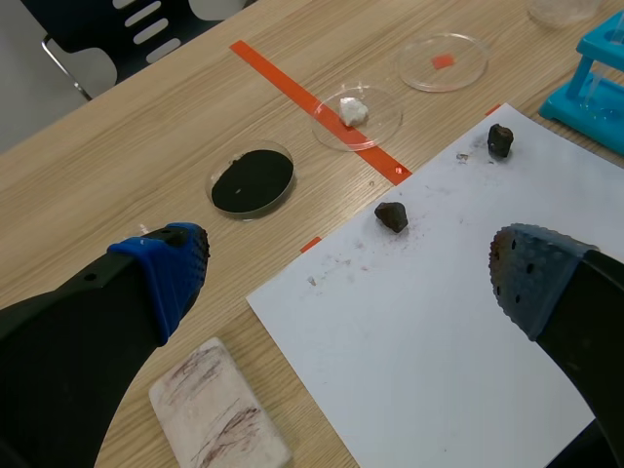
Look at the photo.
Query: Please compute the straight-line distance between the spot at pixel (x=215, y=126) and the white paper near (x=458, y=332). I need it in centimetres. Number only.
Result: 32.9
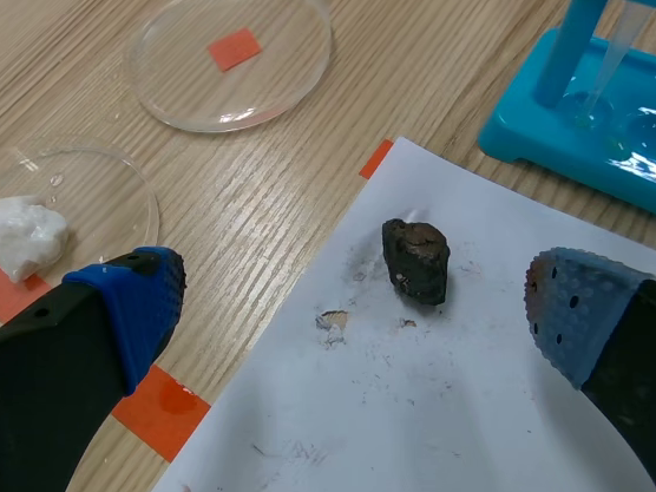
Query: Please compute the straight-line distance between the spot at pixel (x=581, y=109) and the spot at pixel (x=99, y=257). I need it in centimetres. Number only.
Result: 17.6
